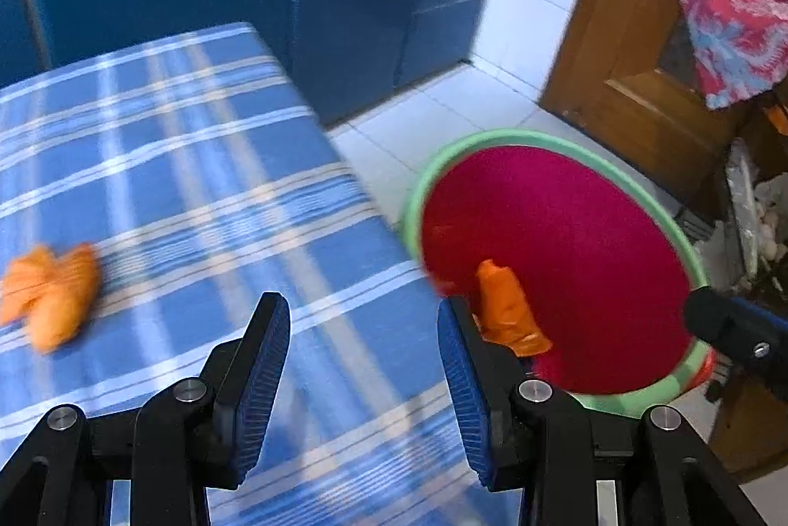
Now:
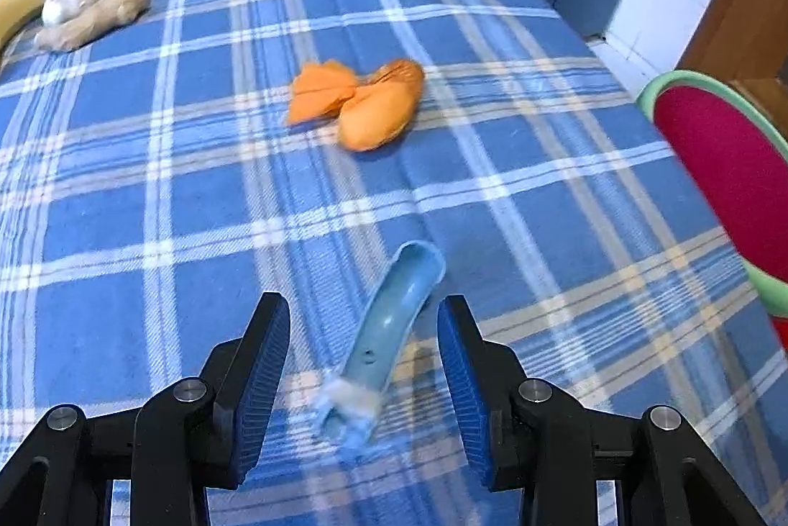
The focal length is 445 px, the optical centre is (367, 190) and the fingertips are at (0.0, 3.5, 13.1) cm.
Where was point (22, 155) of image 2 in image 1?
out of view
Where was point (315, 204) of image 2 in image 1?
[20, 405]
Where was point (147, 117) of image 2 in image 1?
out of view
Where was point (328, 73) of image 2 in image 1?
[26, 269]
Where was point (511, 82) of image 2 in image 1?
[213, 231]
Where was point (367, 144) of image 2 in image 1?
[44, 348]
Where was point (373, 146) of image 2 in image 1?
[51, 349]
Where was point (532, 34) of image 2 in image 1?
[257, 153]
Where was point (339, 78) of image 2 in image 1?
[34, 273]
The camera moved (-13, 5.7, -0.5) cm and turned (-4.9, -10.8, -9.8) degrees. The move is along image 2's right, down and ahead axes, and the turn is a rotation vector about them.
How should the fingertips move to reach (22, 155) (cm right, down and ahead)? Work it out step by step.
Match in image 1: out of view, so can't triangulate
Depth ≈ 19.6 cm
Right of the camera ≈ -19.6 cm
Down from the camera ≈ -2.0 cm
From the fingertips = (right, down, depth) - fingertips = (-19.6, -2.0, 19.6) - (0.0, 3.5, 13.1) = (-19.6, -5.5, 6.5) cm
Between the fingers? no
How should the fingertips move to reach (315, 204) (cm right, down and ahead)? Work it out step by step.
Match in image 1: (20, 405)
Lens distortion: too large to triangulate
Depth ≈ 19.2 cm
Right of the camera = (x - centre x) · depth / focal length = (315 - 367) · 19.2 / 445 = -2.2 cm
Down from the camera = (y - centre y) · depth / focal length = (204 - 190) · 19.2 / 445 = 0.6 cm
From the fingertips = (right, down, depth) - fingertips = (-2.2, 0.6, 19.2) - (0.0, 3.5, 13.1) = (-2.2, -2.9, 6.1) cm
Between the fingers? no
